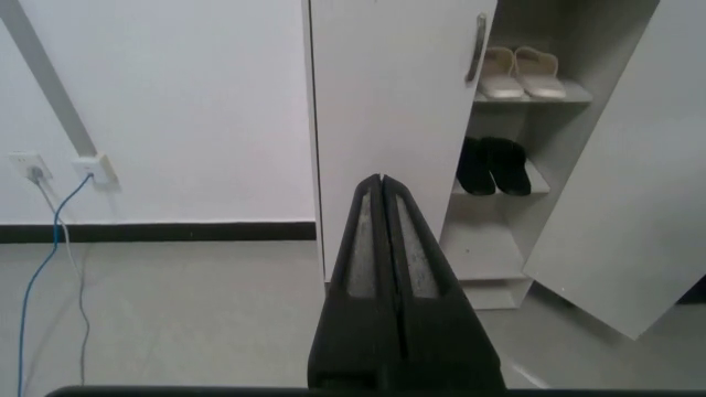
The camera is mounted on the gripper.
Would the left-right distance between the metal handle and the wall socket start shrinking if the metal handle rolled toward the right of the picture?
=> No
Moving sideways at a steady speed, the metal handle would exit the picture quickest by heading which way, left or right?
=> Right
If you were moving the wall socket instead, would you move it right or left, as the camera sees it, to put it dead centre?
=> Right
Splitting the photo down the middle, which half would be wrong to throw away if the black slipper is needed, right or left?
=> Right
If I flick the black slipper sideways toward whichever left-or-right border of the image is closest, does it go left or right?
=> Right
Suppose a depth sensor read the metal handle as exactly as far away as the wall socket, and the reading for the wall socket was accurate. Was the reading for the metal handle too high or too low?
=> Too high
